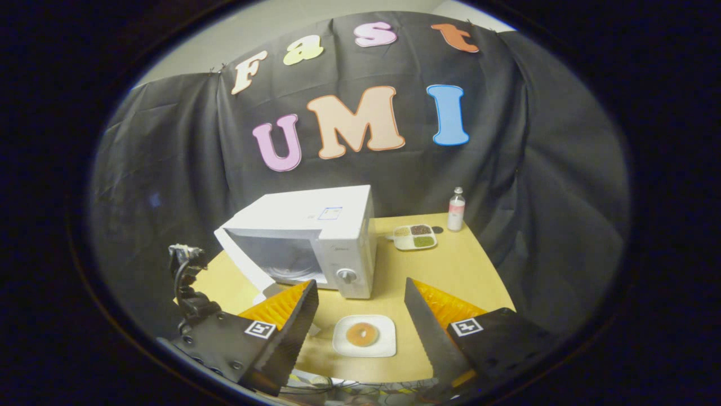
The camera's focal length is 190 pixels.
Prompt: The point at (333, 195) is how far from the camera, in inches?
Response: 20.4 inches.

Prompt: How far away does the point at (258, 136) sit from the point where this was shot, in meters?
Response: 0.720 meters.

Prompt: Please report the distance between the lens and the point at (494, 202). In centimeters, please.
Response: 70.6 centimeters.

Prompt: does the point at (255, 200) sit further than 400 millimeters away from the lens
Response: Yes.

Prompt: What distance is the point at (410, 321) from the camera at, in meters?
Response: 0.335 meters.

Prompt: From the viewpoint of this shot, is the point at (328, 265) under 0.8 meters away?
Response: Yes.

